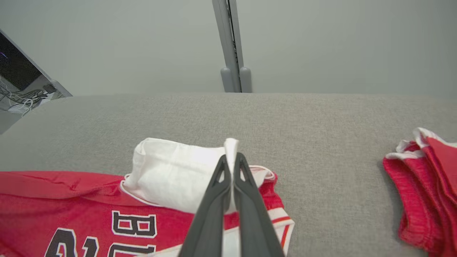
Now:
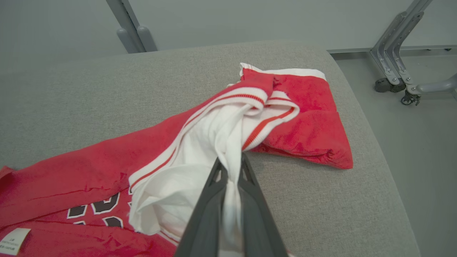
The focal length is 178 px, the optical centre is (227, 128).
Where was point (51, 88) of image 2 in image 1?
[168, 116]
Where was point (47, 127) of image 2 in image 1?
hidden
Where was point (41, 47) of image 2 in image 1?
[154, 76]
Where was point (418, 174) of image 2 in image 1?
out of view
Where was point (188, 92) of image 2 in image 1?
[320, 149]
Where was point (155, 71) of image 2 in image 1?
[275, 116]
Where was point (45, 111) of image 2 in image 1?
hidden
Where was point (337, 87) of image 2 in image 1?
out of view
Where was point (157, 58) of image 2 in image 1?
[275, 102]
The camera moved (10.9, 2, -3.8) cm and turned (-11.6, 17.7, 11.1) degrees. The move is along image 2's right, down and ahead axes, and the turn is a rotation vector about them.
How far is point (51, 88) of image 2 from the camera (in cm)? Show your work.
Match in image 1: (168, 116)
Lens distortion: too large to triangulate
Estimated depth ~ 31.5 cm
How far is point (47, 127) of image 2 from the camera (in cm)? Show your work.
Match in image 1: hidden, so can't triangulate
Estimated depth ~ 27.0 cm
